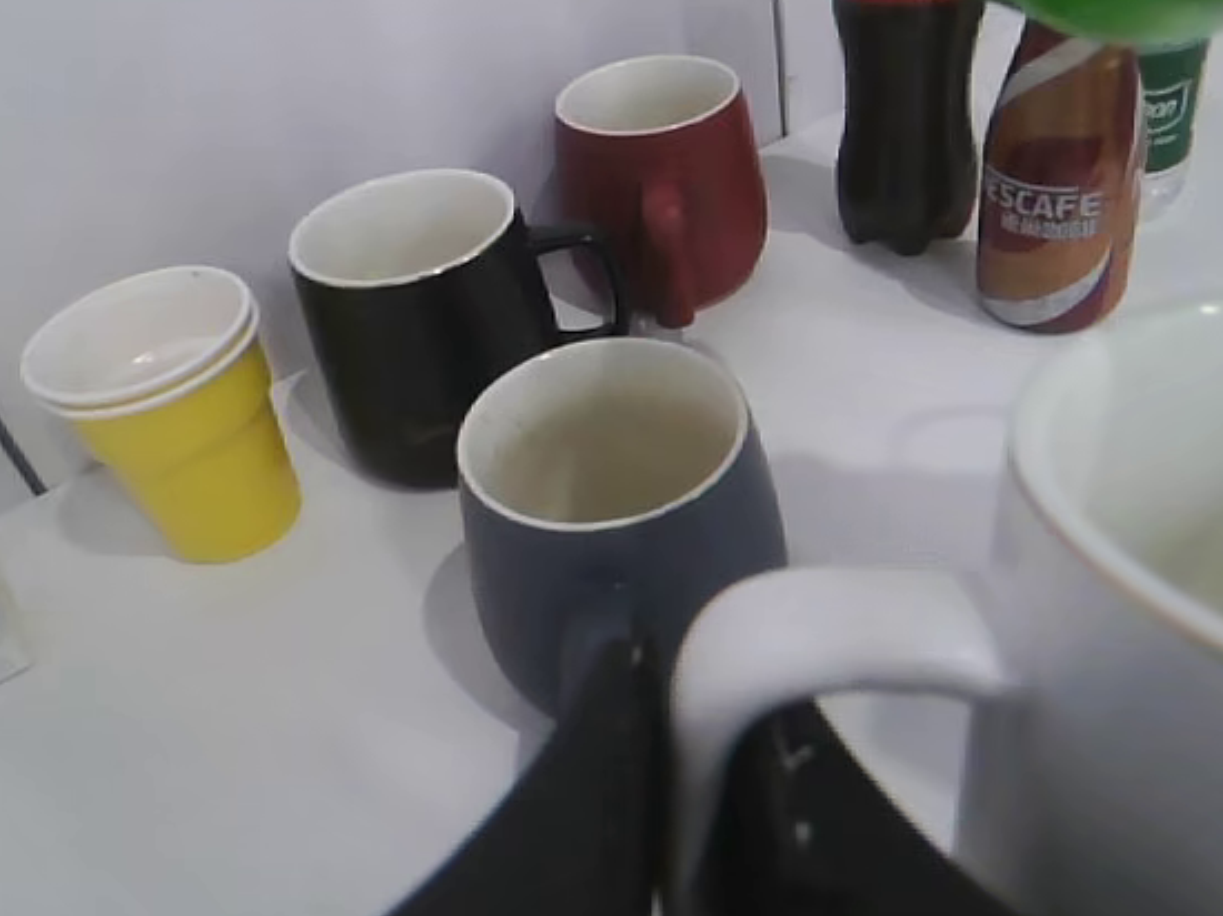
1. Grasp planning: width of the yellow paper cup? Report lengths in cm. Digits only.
6.2
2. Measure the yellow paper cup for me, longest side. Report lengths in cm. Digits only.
10.0
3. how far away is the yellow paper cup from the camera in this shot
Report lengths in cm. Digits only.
33.8
